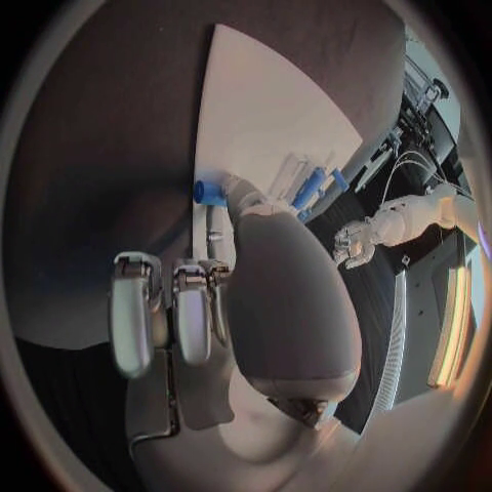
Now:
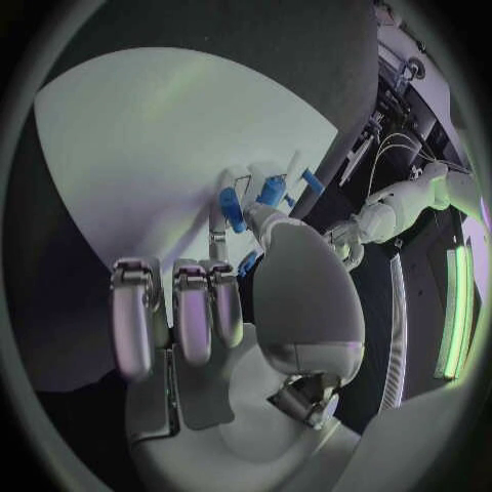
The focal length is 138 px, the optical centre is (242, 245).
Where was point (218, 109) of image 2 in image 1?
[301, 111]
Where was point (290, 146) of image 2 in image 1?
[329, 146]
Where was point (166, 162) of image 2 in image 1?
[267, 134]
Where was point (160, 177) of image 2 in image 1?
[259, 143]
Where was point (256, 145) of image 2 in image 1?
[311, 141]
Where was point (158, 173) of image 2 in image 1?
[260, 140]
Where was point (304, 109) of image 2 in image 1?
[343, 121]
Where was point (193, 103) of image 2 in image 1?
[292, 103]
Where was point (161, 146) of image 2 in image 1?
[269, 122]
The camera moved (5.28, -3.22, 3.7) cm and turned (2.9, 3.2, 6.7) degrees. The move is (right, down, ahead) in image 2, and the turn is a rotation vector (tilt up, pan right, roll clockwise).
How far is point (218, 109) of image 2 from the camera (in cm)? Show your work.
Same point in image 1: (301, 111)
Lens distortion: too large to triangulate
Depth by eye ≈ 7.0 cm
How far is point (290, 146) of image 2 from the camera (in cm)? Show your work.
Same point in image 1: (329, 146)
Lens distortion: too large to triangulate
Depth by eye ≈ 14.6 cm
